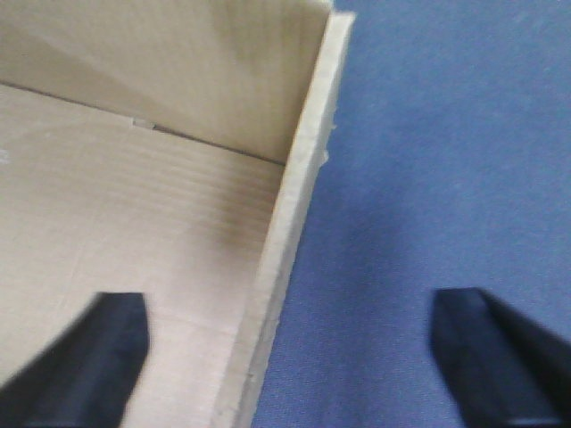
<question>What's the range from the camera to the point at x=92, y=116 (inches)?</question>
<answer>Approximately 13.8 in</answer>
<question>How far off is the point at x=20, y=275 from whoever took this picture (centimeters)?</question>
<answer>Approximately 32.4 cm</answer>
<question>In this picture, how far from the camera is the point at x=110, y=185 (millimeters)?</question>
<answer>Approximately 337 mm</answer>
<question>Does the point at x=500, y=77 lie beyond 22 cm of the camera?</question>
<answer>Yes</answer>
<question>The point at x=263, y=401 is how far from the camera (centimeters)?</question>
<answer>Approximately 29.5 cm</answer>
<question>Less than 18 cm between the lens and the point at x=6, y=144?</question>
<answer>No</answer>
